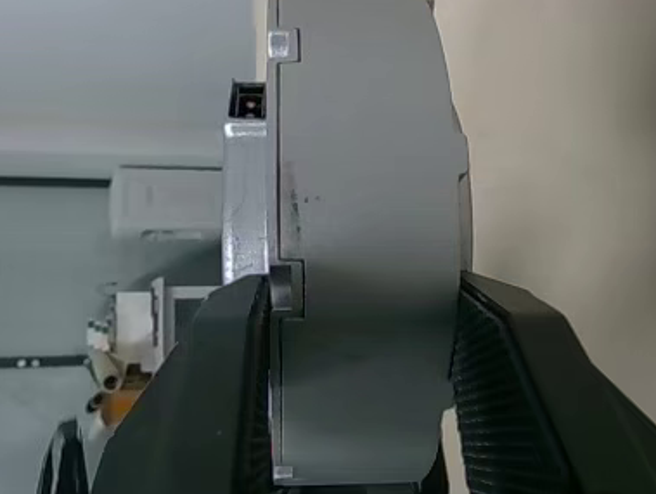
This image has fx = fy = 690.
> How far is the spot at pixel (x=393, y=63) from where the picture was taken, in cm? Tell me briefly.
Approximately 10.0 centimetres.
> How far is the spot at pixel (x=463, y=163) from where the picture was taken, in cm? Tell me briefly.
Approximately 9.4 centimetres.
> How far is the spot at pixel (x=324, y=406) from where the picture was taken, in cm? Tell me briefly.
Approximately 9.6 centimetres.
